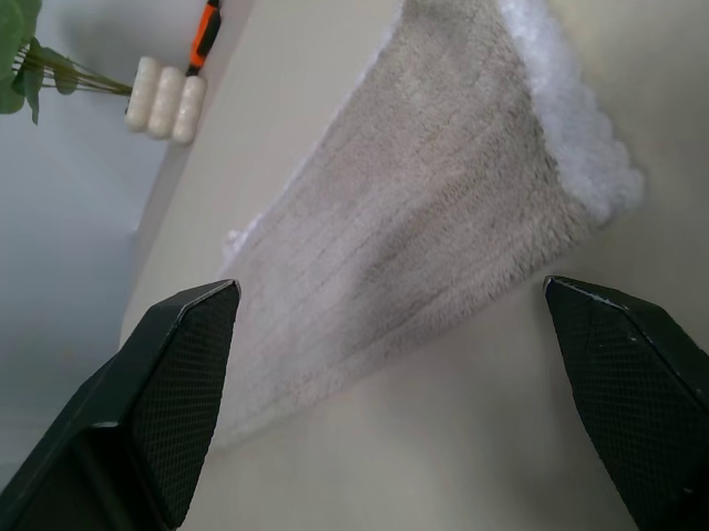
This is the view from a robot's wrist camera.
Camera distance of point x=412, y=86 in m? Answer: About 0.148m
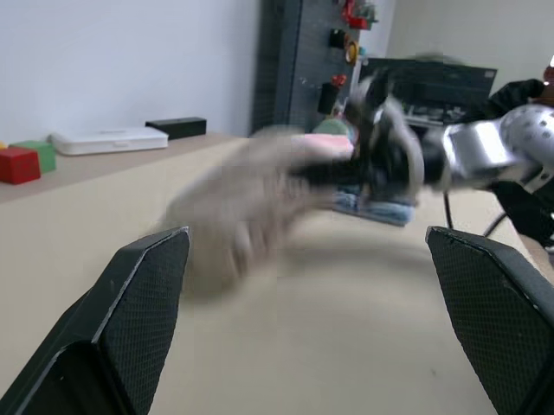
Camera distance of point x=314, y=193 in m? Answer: About 0.320m
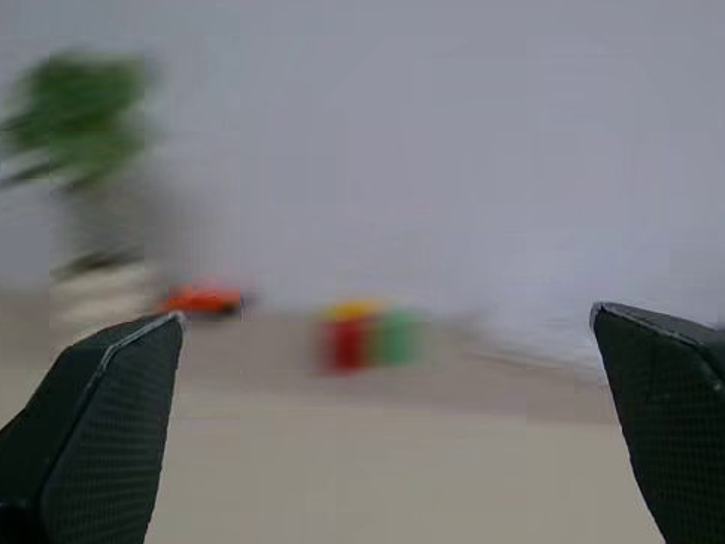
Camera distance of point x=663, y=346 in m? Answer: About 0.082m
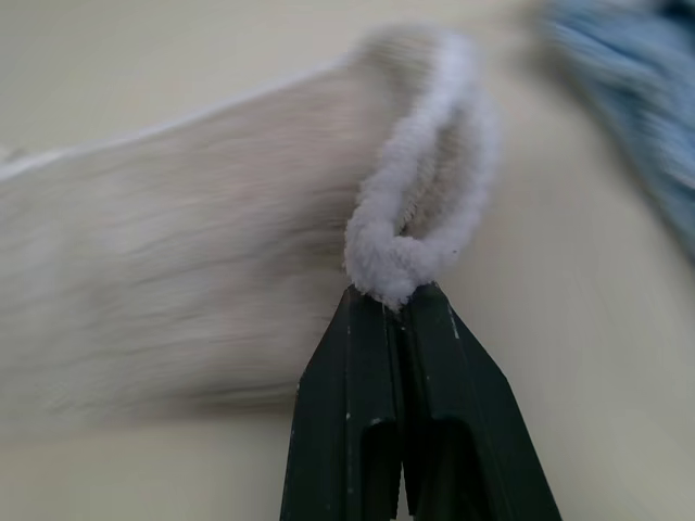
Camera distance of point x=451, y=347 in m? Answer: About 0.067m
